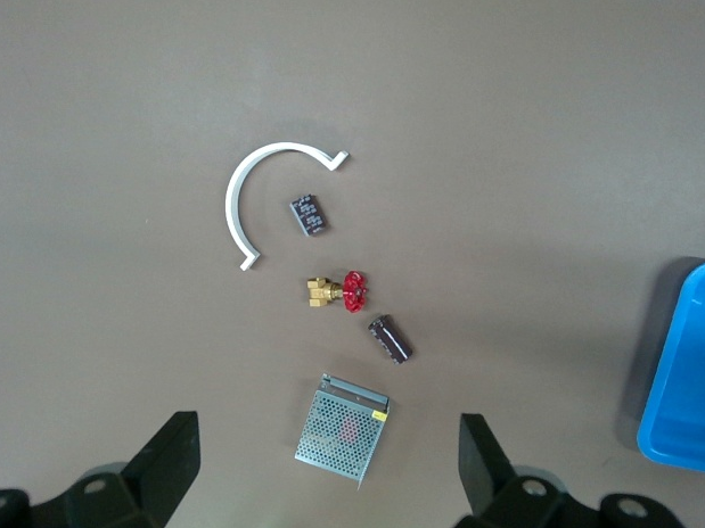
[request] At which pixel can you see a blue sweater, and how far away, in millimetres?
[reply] Can't see any blue sweater.
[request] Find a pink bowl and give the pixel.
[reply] Pink bowl not visible.
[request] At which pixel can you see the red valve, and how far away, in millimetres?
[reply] (349, 291), 539 mm
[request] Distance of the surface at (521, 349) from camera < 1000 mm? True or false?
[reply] True.
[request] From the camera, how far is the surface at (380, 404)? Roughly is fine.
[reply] Approximately 589 mm.
